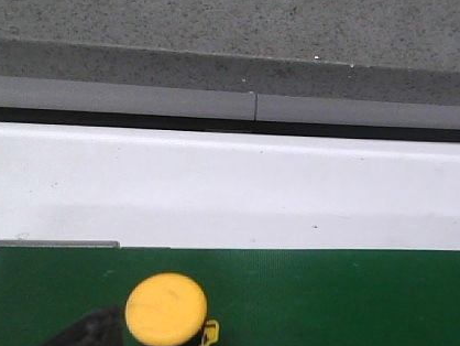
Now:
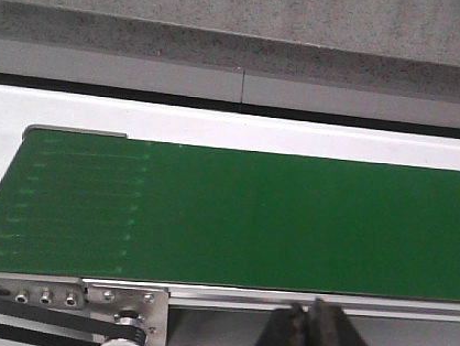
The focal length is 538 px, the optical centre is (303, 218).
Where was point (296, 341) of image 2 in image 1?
on the gripper
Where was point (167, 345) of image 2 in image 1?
out of view
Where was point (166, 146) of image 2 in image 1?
[168, 254]
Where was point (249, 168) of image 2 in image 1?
[271, 279]
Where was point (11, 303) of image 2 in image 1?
out of view
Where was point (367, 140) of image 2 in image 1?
[409, 161]
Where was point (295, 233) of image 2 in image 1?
out of view
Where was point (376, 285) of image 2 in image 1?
out of view
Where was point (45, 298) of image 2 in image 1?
out of view
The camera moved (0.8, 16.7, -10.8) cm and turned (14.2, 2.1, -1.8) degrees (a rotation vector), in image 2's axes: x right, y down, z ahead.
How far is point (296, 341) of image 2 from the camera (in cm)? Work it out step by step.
In image 1: it moves with the camera, so can't triangulate
Depth by eye ≈ 9.9 cm
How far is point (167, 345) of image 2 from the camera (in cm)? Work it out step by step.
In image 1: out of view, so can't triangulate
Depth by eye ≈ 39.1 cm
